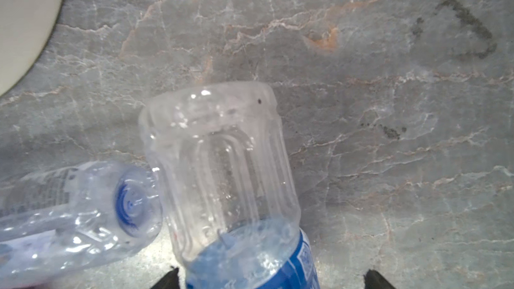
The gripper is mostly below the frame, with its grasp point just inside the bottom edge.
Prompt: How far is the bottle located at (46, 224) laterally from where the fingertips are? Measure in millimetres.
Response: left 99

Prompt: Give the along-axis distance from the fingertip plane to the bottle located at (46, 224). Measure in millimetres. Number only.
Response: 12

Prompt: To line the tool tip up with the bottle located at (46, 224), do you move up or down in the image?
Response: up

